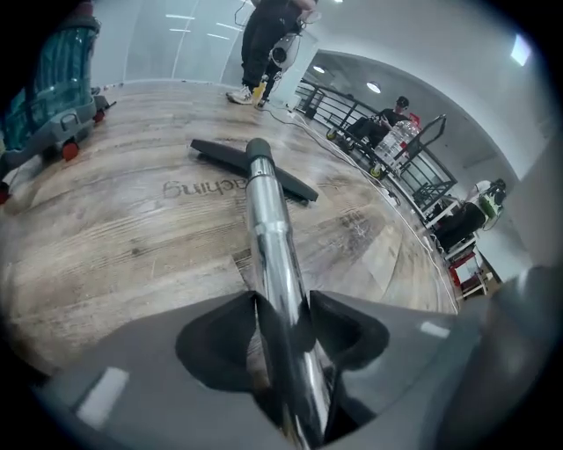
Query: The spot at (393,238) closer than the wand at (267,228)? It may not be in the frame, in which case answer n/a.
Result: No
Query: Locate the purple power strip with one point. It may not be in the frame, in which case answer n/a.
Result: n/a
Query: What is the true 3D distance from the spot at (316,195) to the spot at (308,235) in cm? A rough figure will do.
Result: 9 centimetres
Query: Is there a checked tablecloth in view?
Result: No
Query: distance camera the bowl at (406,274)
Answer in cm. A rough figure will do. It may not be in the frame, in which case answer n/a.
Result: n/a
